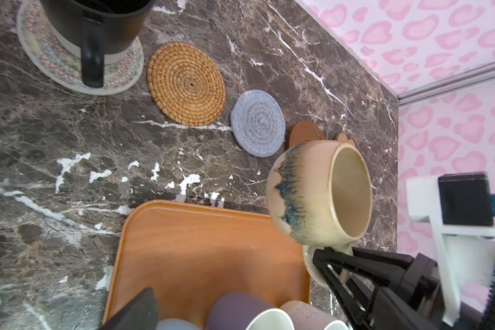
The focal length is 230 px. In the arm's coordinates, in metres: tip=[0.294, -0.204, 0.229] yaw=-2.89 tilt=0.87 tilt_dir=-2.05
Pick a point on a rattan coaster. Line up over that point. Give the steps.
Rattan coaster: pixel (184, 78)
Where the gripper would land: (143, 241)
Error right in the picture ≈ 0.036 m
Error up in the picture ≈ 0.195 m
Picture right, in the arm's axes = (cos(yaw), sin(yaw)) = (cos(-2.89), sin(-2.89)) = (-0.969, -0.249)
Picture up, in the arm's axes = (-sin(yaw), cos(yaw)) = (0.249, -0.969)
Move = error right * picture right + error up * picture up = 0.036 * (-0.969, -0.249) + 0.195 * (0.249, -0.969) = (0.014, -0.198) m
Goal = tip + move = (0.294, -0.204) + (0.014, -0.198) = (0.308, -0.402) m
Length of the move = sqrt(0.014^2 + (-0.198)^2) = 0.198 m
Lined up already (within 0.02 m)? 0.198 >= 0.02, so no
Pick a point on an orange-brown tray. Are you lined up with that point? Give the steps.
Orange-brown tray: pixel (196, 252)
Where the gripper would land: (143, 241)
Error right in the picture ≈ 0.062 m
Error up in the picture ≈ -0.019 m
Picture right, in the arm's axes = (cos(yaw), sin(yaw)) = (cos(-2.89), sin(-2.89)) = (-0.969, -0.249)
Picture up, in the arm's axes = (-sin(yaw), cos(yaw)) = (0.249, -0.969)
Move = error right * picture right + error up * picture up = 0.062 * (-0.969, -0.249) + (-0.019) * (0.249, -0.969) = (-0.065, 0.003) m
Goal = tip + move = (0.294, -0.204) + (-0.065, 0.003) = (0.229, -0.201) m
Length of the move = sqrt((-0.065)^2 + 0.003^2) = 0.065 m
Lined up (within 0.02 m)? 0.065 >= 0.02, so no
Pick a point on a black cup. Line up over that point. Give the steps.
Black cup: pixel (96, 2)
Where the gripper would land: (143, 241)
Error right in the picture ≈ -0.064 m
Error up in the picture ≈ 0.241 m
Picture right, in the arm's axes = (cos(yaw), sin(yaw)) = (cos(-2.89), sin(-2.89)) = (-0.969, -0.249)
Picture up, in the arm's axes = (-sin(yaw), cos(yaw)) = (0.249, -0.969)
Move = error right * picture right + error up * picture up = -0.064 * (-0.969, -0.249) + 0.241 * (0.249, -0.969) = (0.122, -0.218) m
Goal = tip + move = (0.294, -0.204) + (0.122, -0.218) = (0.416, -0.422) m
Length of the move = sqrt(0.122^2 + (-0.218)^2) = 0.250 m
Lined up already (within 0.02 m)? 0.250 >= 0.02, so no
